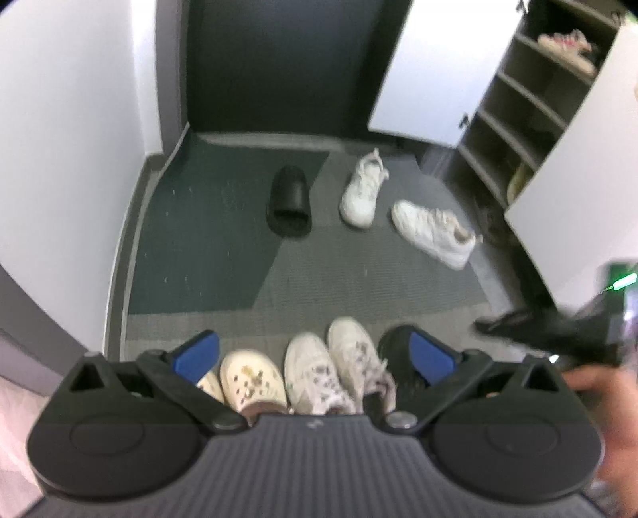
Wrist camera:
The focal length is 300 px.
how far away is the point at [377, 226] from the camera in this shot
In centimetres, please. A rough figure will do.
The point at [377, 226] sits about 88 cm away.
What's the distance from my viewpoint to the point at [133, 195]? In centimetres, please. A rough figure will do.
Depth: 67 cm.
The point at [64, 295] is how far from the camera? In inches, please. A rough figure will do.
Approximately 13 in.
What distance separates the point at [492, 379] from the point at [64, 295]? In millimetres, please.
The distance is about 511 mm.
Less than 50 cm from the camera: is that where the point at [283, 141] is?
No.
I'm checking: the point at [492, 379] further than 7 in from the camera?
No.
